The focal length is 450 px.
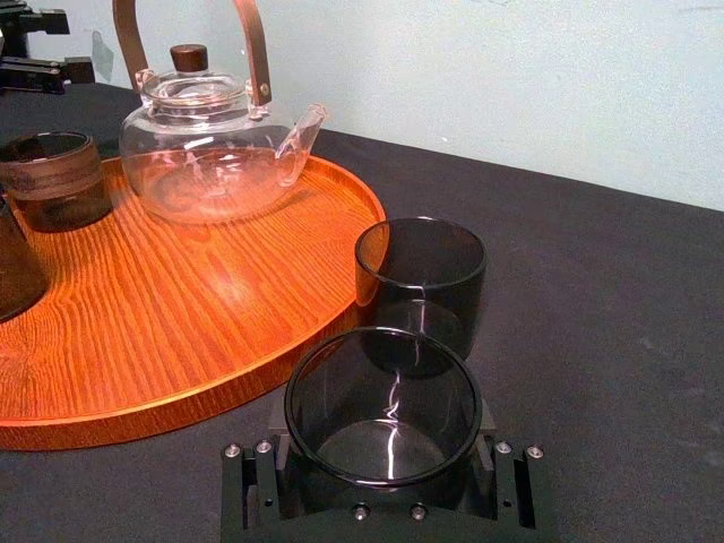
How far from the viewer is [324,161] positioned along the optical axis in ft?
1.371

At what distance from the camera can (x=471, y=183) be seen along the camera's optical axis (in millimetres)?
415

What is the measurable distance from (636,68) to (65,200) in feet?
1.533

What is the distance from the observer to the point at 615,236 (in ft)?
1.103

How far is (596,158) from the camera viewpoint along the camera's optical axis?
1.354 ft

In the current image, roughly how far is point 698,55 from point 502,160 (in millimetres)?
173

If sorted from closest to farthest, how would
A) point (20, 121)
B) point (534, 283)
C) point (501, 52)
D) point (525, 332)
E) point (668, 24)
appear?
point (525, 332) < point (534, 283) < point (668, 24) < point (501, 52) < point (20, 121)

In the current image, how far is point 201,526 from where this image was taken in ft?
0.554

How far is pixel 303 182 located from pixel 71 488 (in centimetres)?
29.6

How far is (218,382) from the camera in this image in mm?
203

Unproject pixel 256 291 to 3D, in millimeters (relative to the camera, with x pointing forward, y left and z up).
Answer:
(284, 69, -8)

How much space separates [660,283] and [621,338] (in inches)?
2.82

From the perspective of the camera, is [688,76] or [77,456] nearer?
[77,456]

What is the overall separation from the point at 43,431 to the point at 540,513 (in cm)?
19.8

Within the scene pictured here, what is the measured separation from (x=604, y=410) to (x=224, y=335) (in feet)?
0.654

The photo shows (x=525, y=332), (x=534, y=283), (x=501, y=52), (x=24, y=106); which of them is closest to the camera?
(x=525, y=332)

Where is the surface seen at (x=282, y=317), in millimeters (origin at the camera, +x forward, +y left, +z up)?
(263, 49, -23)

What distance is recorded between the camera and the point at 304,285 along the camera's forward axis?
0.288 m

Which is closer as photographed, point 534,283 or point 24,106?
point 534,283

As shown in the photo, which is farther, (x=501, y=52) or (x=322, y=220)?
(x=501, y=52)

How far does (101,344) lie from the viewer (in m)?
0.247

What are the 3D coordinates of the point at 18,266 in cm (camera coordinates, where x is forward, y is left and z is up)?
(26.4, 20.7, 0.7)

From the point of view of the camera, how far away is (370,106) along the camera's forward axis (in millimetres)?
514
